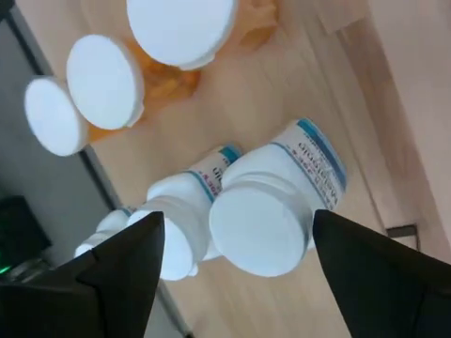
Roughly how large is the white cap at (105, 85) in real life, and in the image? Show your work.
Physical size ≈ 4.4 cm
Edge pixels: (105, 37), (105, 128)
Apparent size = 128 - 37 = 91 px
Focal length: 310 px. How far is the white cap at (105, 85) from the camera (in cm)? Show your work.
Depth = focal length × physical size / apparent size = 310 × 4.4 / 91 = 15.0 cm
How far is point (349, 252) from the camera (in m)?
0.08
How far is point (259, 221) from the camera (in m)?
0.12
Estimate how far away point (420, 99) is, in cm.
26.4
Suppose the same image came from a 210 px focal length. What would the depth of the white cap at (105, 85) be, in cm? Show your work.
Depth = focal length × physical size / apparent size = 210 × 4.4 / 91 = 10.2 cm
